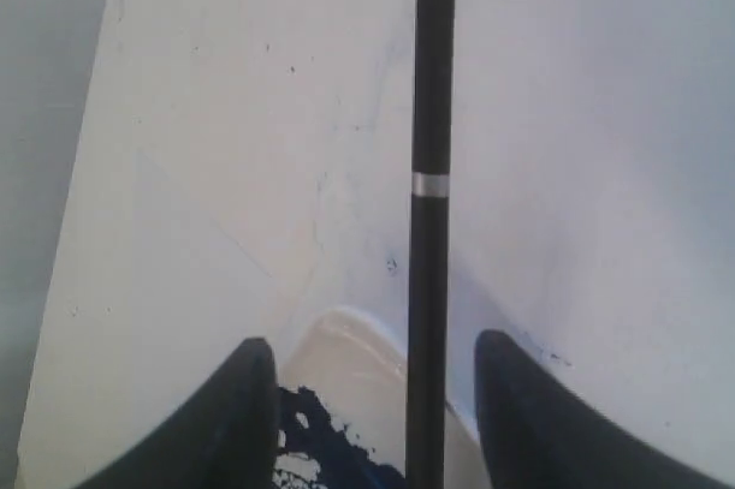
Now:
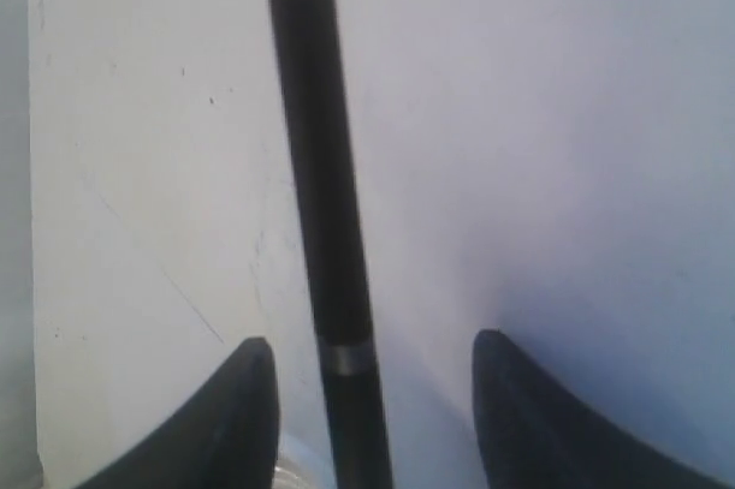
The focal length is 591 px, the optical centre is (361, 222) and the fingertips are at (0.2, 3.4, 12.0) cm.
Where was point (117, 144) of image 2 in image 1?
[183, 117]
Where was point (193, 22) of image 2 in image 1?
[282, 5]
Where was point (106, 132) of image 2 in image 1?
[173, 107]
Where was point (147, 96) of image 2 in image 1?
[224, 72]
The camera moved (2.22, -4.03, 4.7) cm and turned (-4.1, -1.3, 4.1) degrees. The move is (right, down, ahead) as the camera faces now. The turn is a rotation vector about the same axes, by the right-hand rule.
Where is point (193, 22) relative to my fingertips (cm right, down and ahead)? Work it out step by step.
In image 1: (282, 5)
Lens distortion: small
Corrected for the turn = (282, 5) rotated by (4.1, 1.3, -4.1) degrees = (276, -38)
Shift in x = 276 - 193 = 83 px
Pixels from centre = 276 - 361 = -85 px
Depth = (focal length * move right - pixels from centre * move ahead) / shift = (591 * 2.22 - (-85) * 4.7) / 83 = (1312.02 - (-399.5)) / 83 = 1711.52 / 83 = 20.6 cm
Right of the camera = (x - centre x) * depth / focal length = (193 - 361) * 20.6 / 591 = -5.9 cm
Down from the camera = (y - centre y) * depth / focal length = (22 - 222) * 20.6 / 591 = -7.0 cm
From the fingertips = (right, down, depth) - fingertips = (-5.9, -7.0, 20.6) - (0.2, 3.4, 12.0) = (-6.1, -10.4, 8.6) cm
Between the fingers? no
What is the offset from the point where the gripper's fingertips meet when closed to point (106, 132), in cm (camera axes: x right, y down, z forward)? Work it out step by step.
In image 1: (173, 107)
Lens distortion: small
Corrected for the turn = (173, 107) rotated by (4.1, 1.3, -4.1) degrees = (176, 77)
Shift in x = 176 - 106 = 70 px
Pixels from centre = 176 - 361 = -185 px
Depth = (focal length * move right - pixels from centre * move ahead) / shift = (591 * 2.22 - (-185) * 4.7) / 70 = (1312.02 - (-869.5)) / 70 = 2181.52 / 70 = 31.2 cm
Right of the camera = (x - centre x) * depth / focal length = (106 - 361) * 31.2 / 591 = -13.5 cm
Down from the camera = (y - centre y) * depth / focal length = (132 - 222) * 31.2 / 591 = -4.8 cm
From the fingertips = (right, down, depth) - fingertips = (-13.5, -4.8, 31.2) - (0.2, 3.4, 12.0) = (-13.7, -8.2, 19.2) cm
Between the fingers? no
